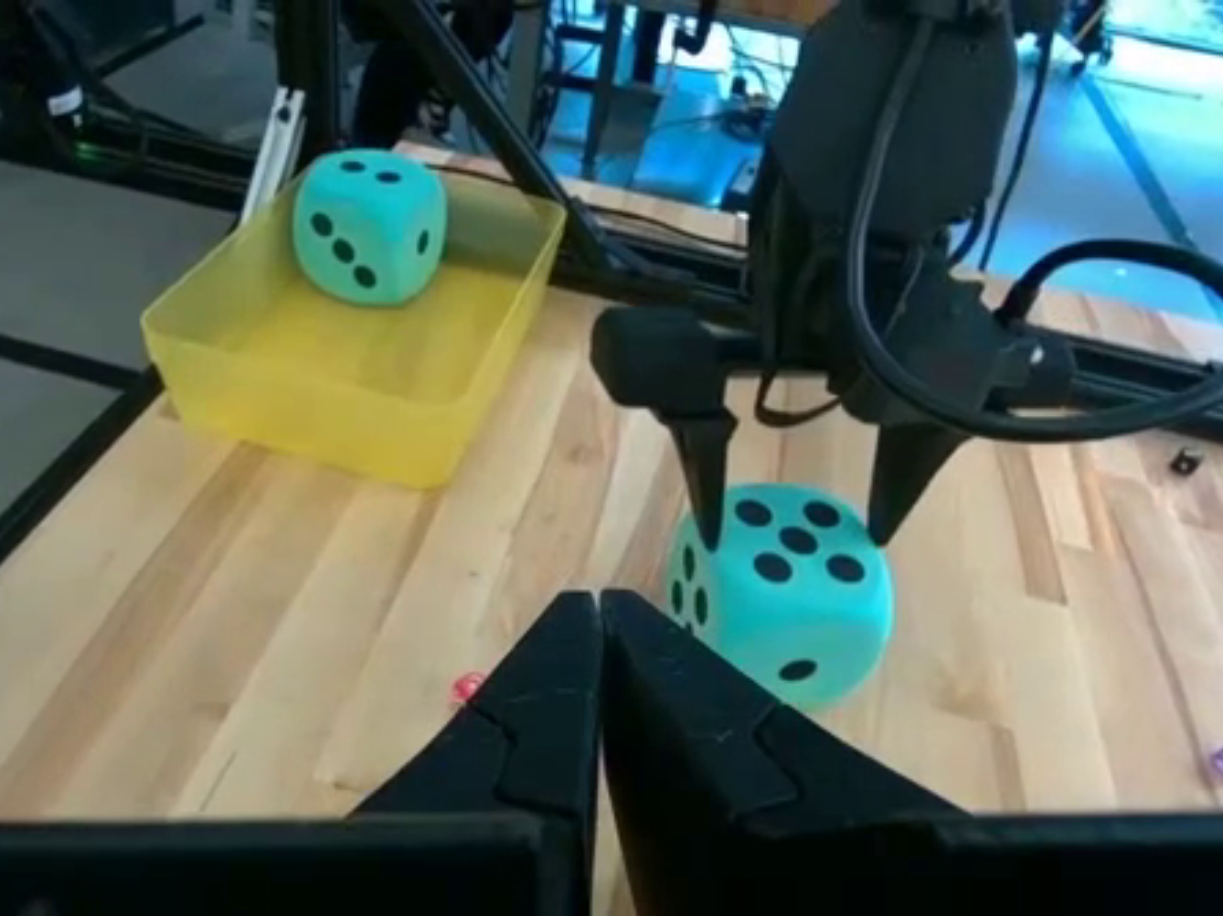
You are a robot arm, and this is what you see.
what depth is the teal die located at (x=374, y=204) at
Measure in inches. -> Approx. 22.6 in.
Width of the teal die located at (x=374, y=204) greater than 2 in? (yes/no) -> Yes.
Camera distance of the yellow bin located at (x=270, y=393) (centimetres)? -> Approx. 47.8 cm.
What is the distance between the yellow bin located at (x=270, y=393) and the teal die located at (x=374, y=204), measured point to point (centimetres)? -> Approx. 16.9 cm.
